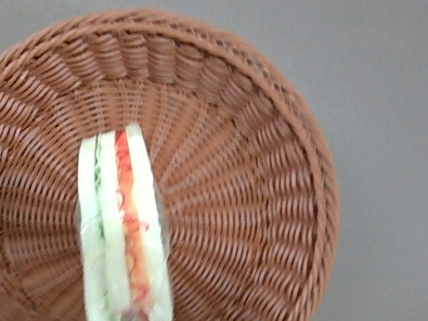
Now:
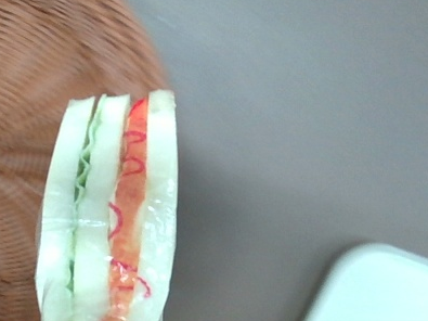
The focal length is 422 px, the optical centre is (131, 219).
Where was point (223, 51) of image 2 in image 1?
[362, 153]
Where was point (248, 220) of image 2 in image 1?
[368, 302]
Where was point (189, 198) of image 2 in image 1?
hidden
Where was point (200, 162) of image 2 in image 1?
hidden
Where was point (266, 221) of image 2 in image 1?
[384, 304]
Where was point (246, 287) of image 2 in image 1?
out of view
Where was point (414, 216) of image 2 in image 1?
out of view
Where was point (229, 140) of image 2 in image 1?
[358, 229]
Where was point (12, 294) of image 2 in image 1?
out of view
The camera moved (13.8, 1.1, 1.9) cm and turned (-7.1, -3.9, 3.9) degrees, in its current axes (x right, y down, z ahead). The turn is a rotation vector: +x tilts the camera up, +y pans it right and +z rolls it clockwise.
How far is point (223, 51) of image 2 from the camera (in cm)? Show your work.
Same point in image 1: (362, 153)
Lens distortion: small
With the camera's turn undone = (362, 153) rotated by (7.1, 3.9, -3.9) degrees = (401, 76)
Shift in x = 401 - 223 = 178 px
Pixels from centre = 401 - 131 = 270 px
Depth = (focal length * move right - pixels from centre * move ahead) / shift = (422 * 13.8 - 270 * 1.9) / 178 = (5823.6 - 513) / 178 = 5310.6 / 178 = 29.8 cm
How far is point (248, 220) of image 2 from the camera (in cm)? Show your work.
Same point in image 1: (368, 302)
Lens distortion: small
With the camera's turn undone = (368, 302) rotated by (7.1, 3.9, -3.9) degrees = (407, 233)
Shift in x = 407 - 248 = 159 px
Pixels from centre = 407 - 131 = 276 px
Depth = (focal length * move right - pixels from centre * move ahead) / shift = (422 * 13.8 - 276 * 1.9) / 159 = (5823.6 - 524.4) / 159 = 5299.2 / 159 = 33.3 cm
